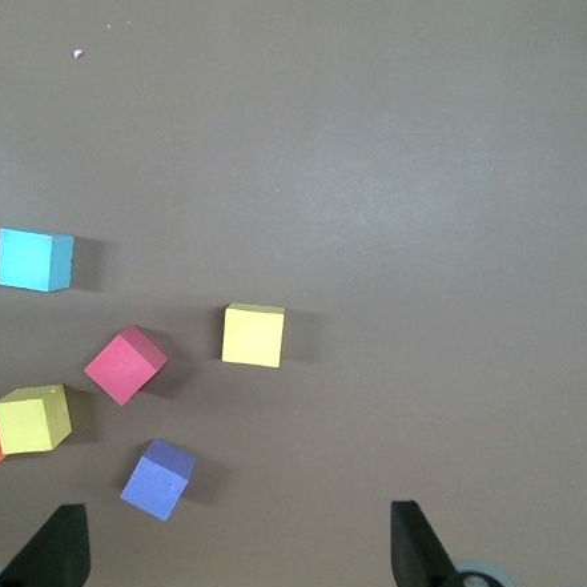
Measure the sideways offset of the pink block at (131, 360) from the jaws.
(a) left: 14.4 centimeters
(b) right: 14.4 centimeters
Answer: a
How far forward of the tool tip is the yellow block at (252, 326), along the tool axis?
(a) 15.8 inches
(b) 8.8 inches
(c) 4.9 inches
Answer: a
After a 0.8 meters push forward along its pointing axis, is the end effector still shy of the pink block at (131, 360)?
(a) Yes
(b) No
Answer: b
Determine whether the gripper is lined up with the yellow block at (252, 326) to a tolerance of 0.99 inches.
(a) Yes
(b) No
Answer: a
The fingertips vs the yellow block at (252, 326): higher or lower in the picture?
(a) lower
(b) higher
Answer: a
